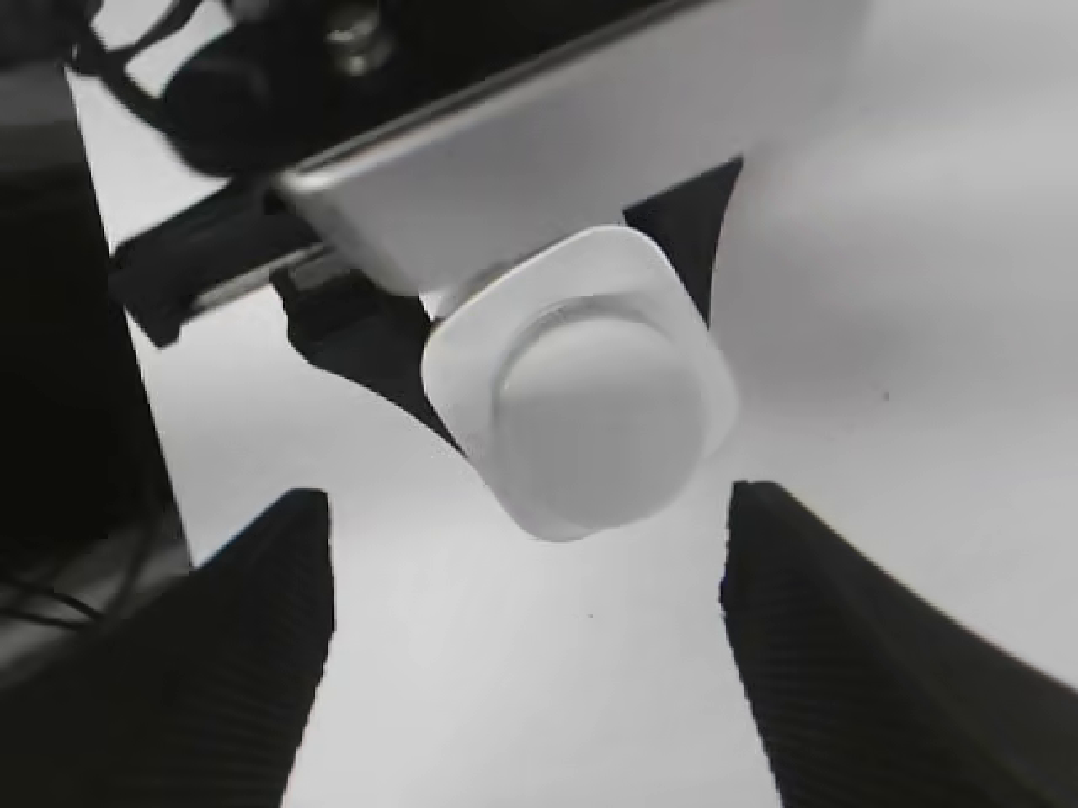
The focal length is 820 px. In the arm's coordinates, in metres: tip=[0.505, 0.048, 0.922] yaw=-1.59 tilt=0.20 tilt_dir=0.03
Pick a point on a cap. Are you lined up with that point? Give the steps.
Cap: at (598, 414)
Spot straight below the gripper: (533, 469)
Gap right in the picture ≈ 0.013 m
Gap up in the picture ≈ 0.010 m
Picture right, in the arm's axes = (cos(yaw), sin(yaw)) = (cos(-1.59), sin(-1.59)) = (-0.019, -1.000)
Picture up, in the arm's axes = (-sin(yaw), cos(yaw)) = (1.000, -0.019)
Move = gap right · picture right + gap up · picture up = 0.013 · (-0.019, -1.000) + 0.010 · (1.000, -0.019) = (0.010, -0.013) m
New position = tip + move = (0.505, 0.048) + (0.010, -0.013) = (0.515, 0.035) m
Length of the move = √(0.010² + (-0.013)²) = 0.016 m
Lined up (within 0.02 m)? 0.016 < 0.02, so yes
